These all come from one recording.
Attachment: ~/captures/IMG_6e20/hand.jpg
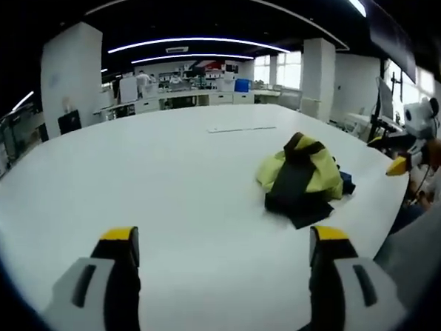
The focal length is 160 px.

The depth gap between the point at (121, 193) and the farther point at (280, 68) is 5014mm.
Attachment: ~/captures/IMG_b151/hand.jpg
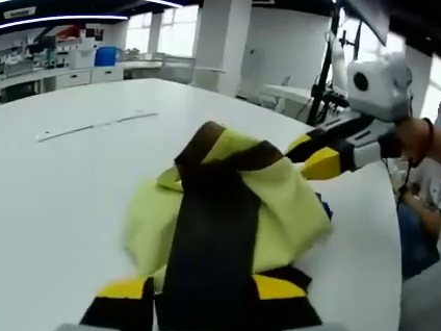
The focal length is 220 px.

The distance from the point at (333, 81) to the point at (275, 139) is 476mm.
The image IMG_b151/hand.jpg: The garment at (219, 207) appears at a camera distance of 158mm.
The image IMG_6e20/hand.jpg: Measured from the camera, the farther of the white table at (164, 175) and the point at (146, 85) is the point at (146, 85).
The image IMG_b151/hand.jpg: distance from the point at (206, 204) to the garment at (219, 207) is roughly 10mm
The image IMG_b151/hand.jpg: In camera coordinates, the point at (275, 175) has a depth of 156mm.
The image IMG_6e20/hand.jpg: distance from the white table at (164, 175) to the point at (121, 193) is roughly 105mm
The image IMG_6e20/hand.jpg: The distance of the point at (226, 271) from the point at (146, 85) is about 2575mm.
